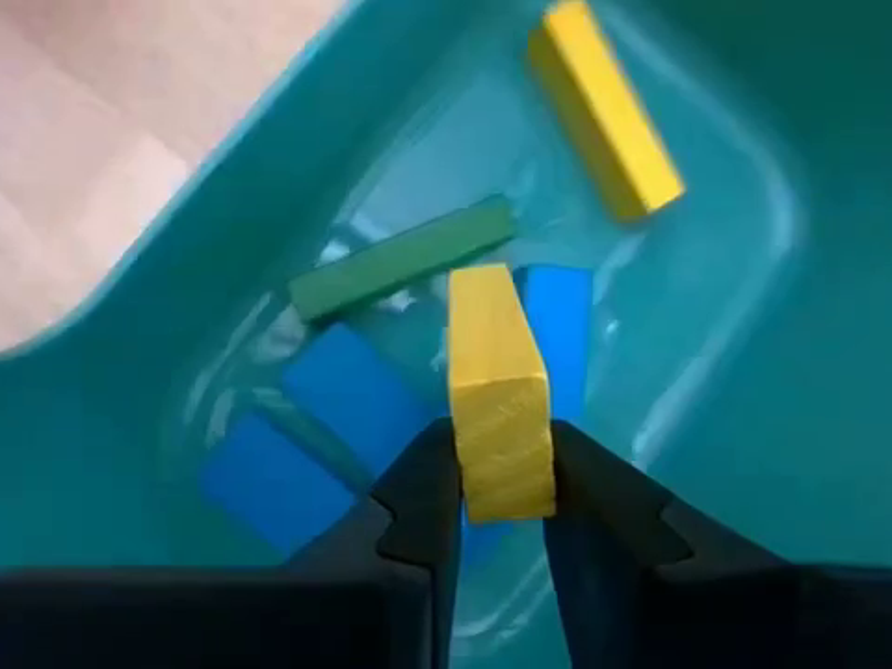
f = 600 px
farthest of the yellow block near (498, 402) and the green block near (400, 259): green block
longest extent of the green block near (400, 259) (cm): 7.6
the green block near (400, 259) grip opening (cm): 1.6
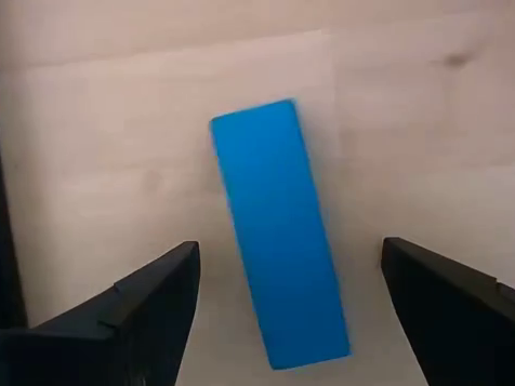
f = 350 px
longest extent of the blue block near (279, 231) (cm): 7.3
the blue block near (279, 231) grip opening (cm): 2.4
